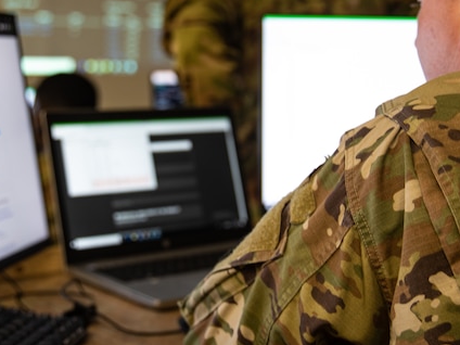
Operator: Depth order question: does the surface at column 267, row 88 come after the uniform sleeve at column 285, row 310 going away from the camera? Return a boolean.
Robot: True
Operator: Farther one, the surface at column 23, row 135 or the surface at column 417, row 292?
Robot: The surface at column 23, row 135.
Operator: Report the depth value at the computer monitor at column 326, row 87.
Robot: Roughly 174 centimeters.
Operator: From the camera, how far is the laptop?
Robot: Roughly 177 centimeters.
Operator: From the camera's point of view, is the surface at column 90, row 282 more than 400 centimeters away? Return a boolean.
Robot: False
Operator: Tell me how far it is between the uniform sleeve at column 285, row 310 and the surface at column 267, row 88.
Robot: Roughly 64 centimeters.
